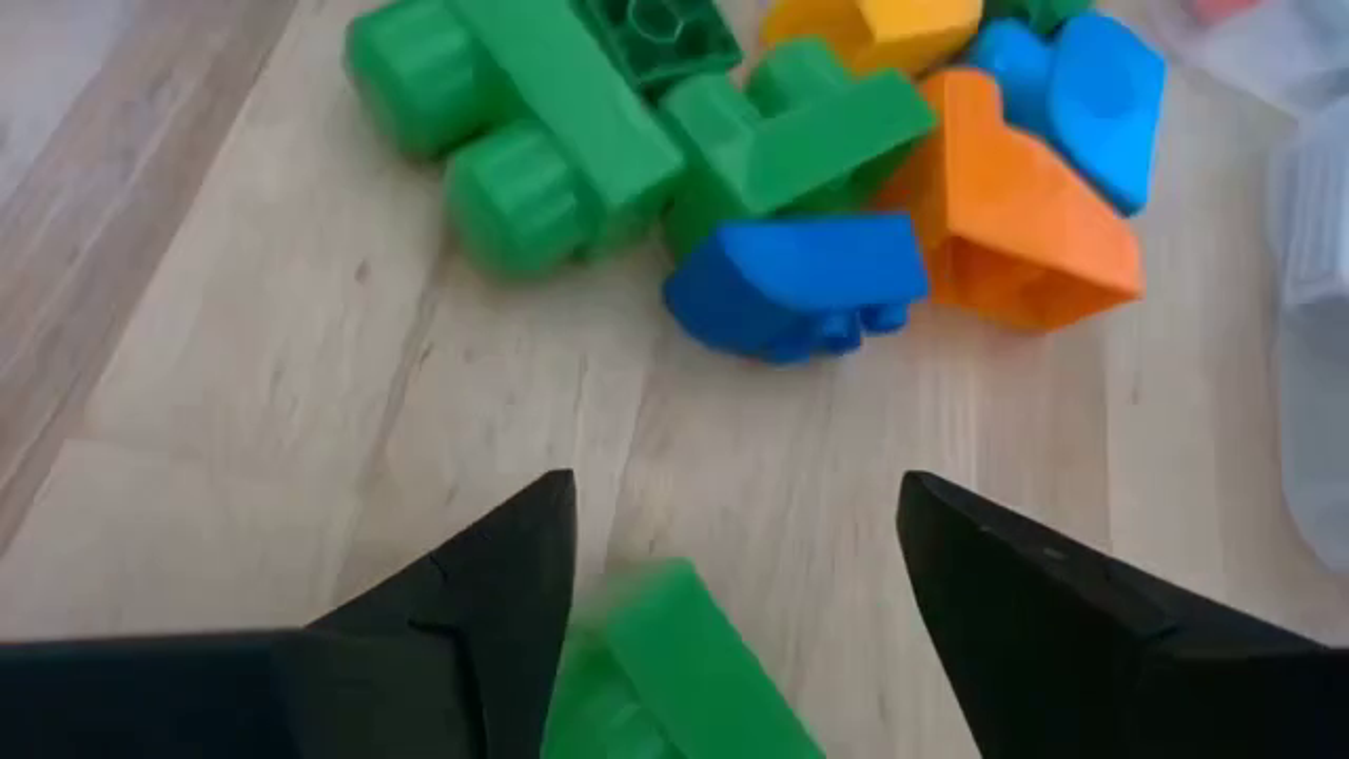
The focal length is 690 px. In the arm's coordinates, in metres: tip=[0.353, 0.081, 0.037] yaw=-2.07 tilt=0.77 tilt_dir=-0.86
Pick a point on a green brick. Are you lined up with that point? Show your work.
Green brick: at (675, 665)
Going straight down, the gripper lands at: (667, 532)
Error right in the picture ~ -0.005 m
Error up in the picture ~ -0.026 m
Picture right, in the arm's axes = (cos(yaw), sin(yaw)) = (cos(-2.07), sin(-2.07)) = (-0.479, -0.878)
Picture up, in the arm's axes = (-sin(yaw), cos(yaw)) = (0.878, -0.479)
Move = error right * picture right + error up * picture up = -0.005 * (-0.479, -0.878) + (-0.026) * (0.878, -0.479) = (-0.020, 0.017) m
New position = tip + move = (0.353, 0.081) + (-0.020, 0.017) = (0.333, 0.098) m
Distance to move = sqrt((-0.020)**2 + 0.017**2) = 0.026 m
Lined up (within 0.02 m)? 0.026 >= 0.02, so no
